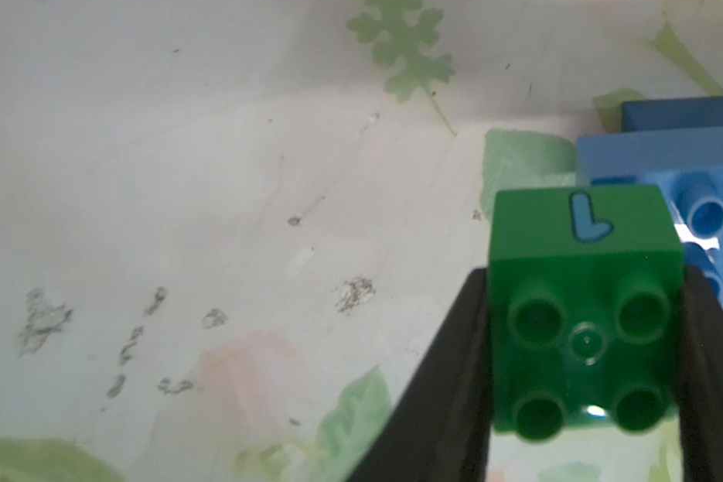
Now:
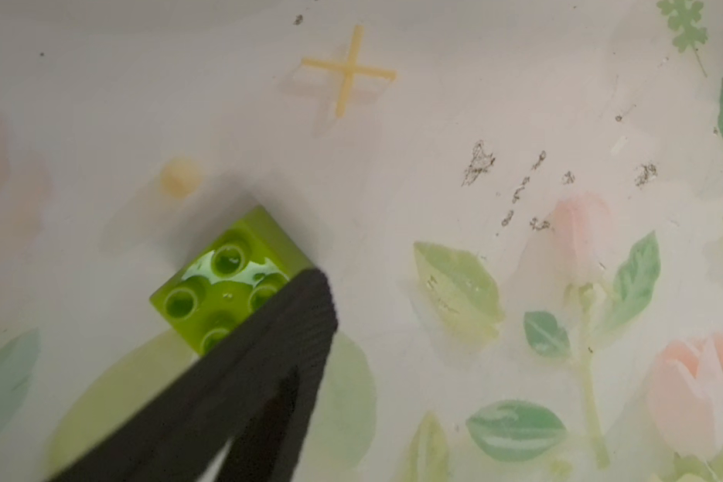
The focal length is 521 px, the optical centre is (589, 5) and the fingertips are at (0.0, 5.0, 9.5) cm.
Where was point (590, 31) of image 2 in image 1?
[217, 85]
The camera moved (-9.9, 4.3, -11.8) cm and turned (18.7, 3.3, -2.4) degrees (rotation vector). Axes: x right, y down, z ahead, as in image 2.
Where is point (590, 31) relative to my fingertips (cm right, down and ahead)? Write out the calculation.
Match in image 1: (217, 85)
Lens distortion: small
Without the rotation = (217, 85) rotated by (-18.7, -3.3, 2.4) degrees = (117, 264)
Parallax in x = 117 - 590 = -473 px
Pixels from centre = 117 - 589 = -472 px
Depth = (focal length * move right - pixels from centre * move ahead) / parallax = (521 * (-9.9) - (-472) * (-11.8)) / (-473) = (-5157.9 - 5569.6) / (-473) = -10727.5 / (-473) = 22.7 cm
Right of the camera = (x - centre x) * depth / focal length = (590 - 589) * 22.7 / 521 = 0.0 cm
Down from the camera = (y - centre y) * depth / focal length = (31 - 5) * 22.7 / 521 = 1.1 cm
Offset = (right, down, depth) - fingertips = (0.0, 1.1, 22.7) - (0.0, 5.0, 9.5) = (0.0, -3.9, 13.2) cm
Between the fingers? no
